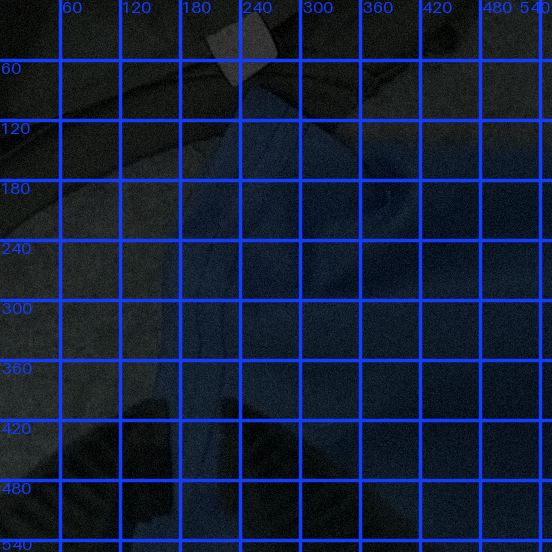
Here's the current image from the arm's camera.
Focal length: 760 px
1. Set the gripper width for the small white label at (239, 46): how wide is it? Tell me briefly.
Edge to edge, the small white label at (239, 46) spans 1.4 centimetres.
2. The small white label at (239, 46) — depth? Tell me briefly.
From the viewpoint of this photo, the small white label at (239, 46) is 17.5 centimetres away.
